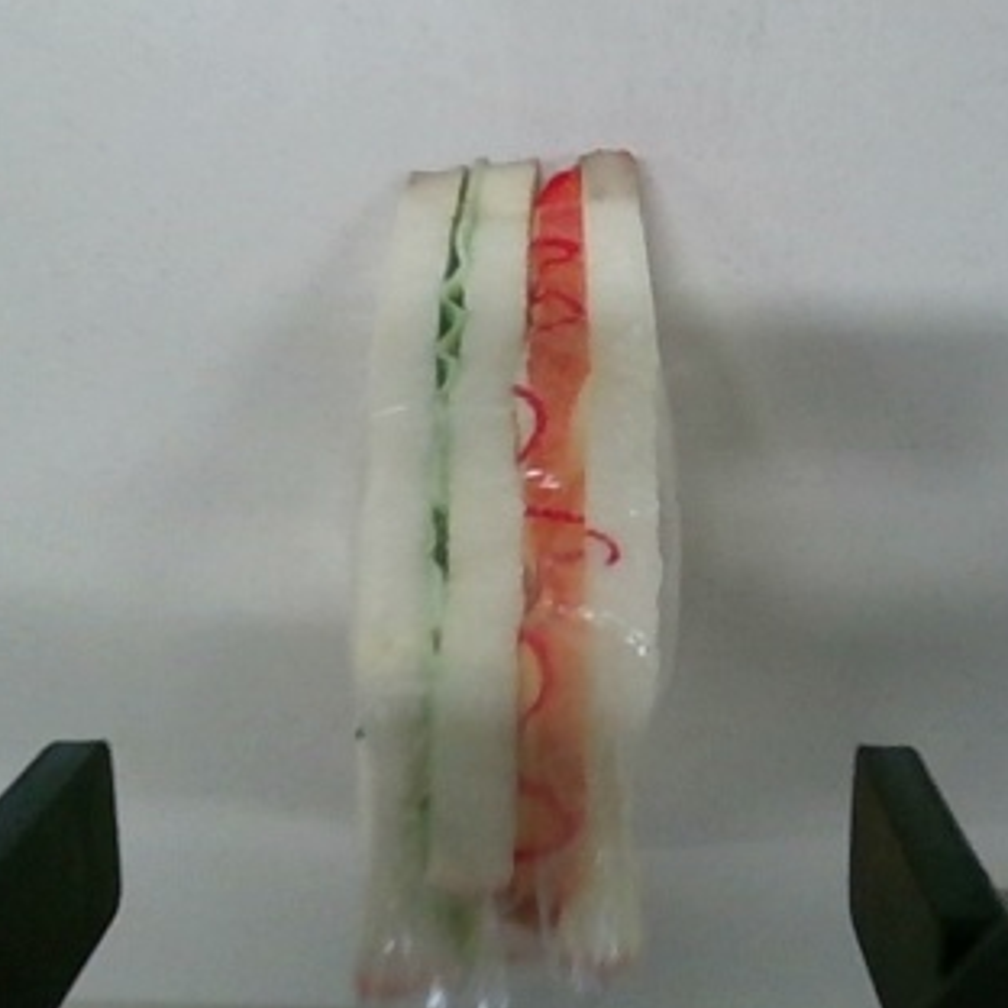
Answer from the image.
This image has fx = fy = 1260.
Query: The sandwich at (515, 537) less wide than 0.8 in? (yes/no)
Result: no
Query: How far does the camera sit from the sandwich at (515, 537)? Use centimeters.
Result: approx. 20 cm
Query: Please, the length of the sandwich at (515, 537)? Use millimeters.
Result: approx. 144 mm
